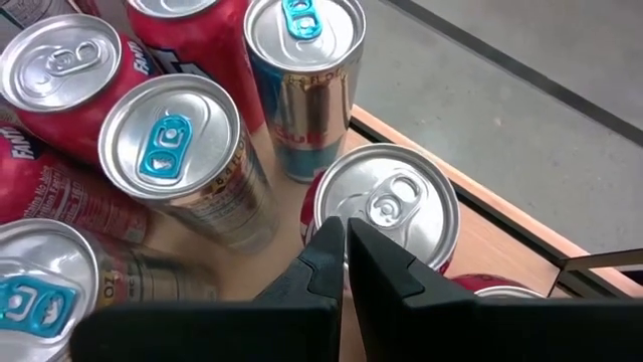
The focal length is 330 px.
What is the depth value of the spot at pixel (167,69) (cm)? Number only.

18.2

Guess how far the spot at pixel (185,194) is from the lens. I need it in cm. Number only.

11.5

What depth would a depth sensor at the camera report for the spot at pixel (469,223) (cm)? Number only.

24.8

